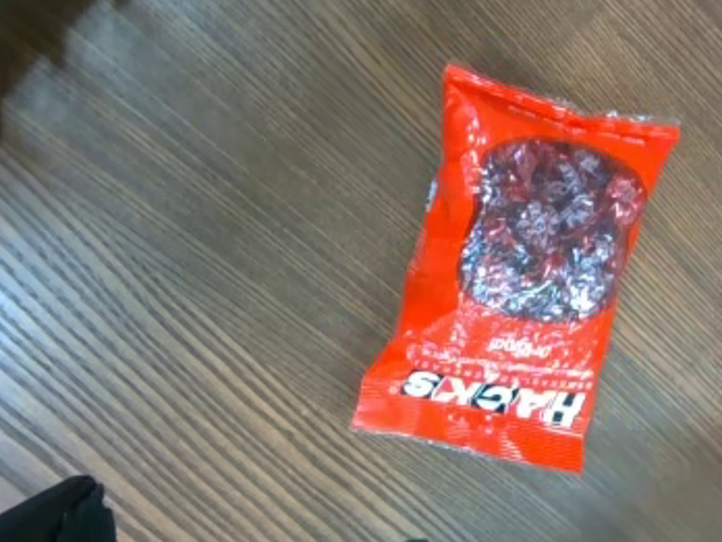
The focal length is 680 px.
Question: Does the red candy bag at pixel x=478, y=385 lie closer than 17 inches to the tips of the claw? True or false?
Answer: True.

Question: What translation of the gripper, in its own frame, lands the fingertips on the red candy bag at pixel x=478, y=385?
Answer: 0.5 inches to the right; 4.1 inches down; 7.0 inches forward.

